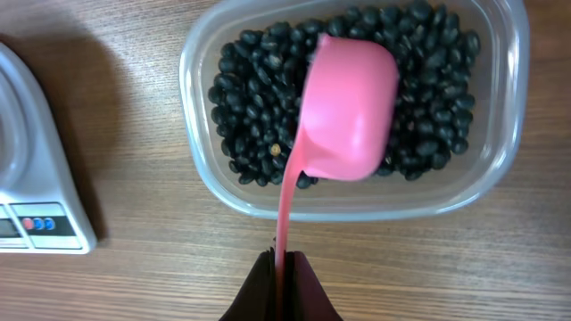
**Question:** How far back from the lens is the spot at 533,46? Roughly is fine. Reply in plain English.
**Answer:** It's about 0.17 meters away.

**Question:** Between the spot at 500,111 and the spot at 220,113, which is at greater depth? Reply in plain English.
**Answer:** It would be the spot at 220,113.

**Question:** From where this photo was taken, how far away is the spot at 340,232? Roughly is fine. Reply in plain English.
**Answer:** It's about 0.24 meters away.

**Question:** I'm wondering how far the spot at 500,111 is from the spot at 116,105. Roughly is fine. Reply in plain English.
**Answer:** Approximately 0.27 meters.

